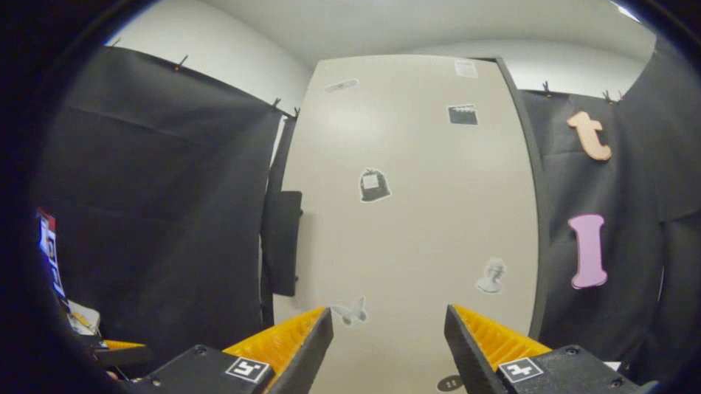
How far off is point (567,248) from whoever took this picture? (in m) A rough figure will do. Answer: Approx. 0.52 m.
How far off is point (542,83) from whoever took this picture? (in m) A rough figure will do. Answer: Approx. 0.69 m.
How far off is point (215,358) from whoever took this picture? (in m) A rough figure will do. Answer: Approx. 0.06 m.
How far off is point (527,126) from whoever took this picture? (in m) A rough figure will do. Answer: Approx. 0.28 m.
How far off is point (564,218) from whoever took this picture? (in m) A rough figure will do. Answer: Approx. 0.55 m.
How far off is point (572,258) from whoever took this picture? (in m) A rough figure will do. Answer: Approx. 0.49 m.
